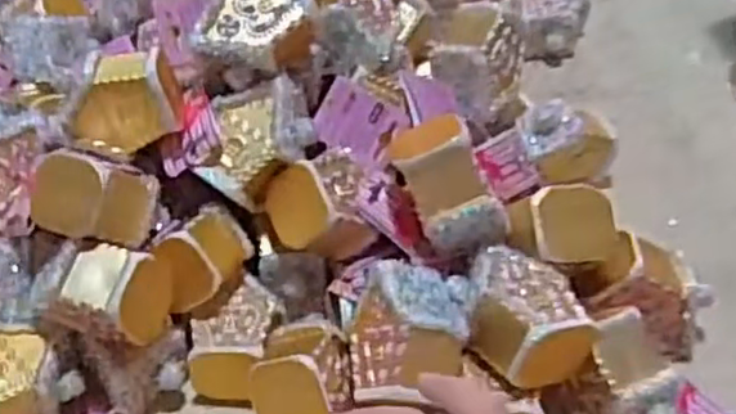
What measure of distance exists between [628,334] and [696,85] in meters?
0.390

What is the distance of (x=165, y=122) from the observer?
1.695 feet

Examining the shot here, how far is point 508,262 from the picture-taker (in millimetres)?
532

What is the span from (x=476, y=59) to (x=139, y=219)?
0.269m

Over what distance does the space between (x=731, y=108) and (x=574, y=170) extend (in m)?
0.200

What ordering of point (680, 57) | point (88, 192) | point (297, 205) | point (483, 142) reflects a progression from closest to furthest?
point (88, 192)
point (297, 205)
point (483, 142)
point (680, 57)

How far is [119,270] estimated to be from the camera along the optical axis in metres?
0.466

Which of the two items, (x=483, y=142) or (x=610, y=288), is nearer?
(x=610, y=288)

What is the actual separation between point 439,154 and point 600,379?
0.520 feet

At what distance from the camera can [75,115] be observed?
50.5cm

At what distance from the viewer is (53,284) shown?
0.462 metres

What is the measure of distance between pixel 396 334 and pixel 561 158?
0.260 metres

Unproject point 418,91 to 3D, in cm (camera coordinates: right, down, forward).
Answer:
(3.3, -8.2, 61.7)

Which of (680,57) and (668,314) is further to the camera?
(680,57)

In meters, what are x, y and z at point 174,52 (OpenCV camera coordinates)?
(-0.133, -0.107, 0.563)

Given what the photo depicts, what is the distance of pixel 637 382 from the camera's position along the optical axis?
1.670 feet

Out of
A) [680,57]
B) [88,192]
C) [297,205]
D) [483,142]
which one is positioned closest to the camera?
[88,192]

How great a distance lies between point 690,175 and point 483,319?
1.014ft

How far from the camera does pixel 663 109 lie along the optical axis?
812 millimetres

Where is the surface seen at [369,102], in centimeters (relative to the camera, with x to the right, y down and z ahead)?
(-0.1, -7.1, 58.0)

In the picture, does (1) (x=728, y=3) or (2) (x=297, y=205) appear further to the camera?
(1) (x=728, y=3)

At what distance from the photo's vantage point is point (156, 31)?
22.16 inches

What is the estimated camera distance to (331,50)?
625mm
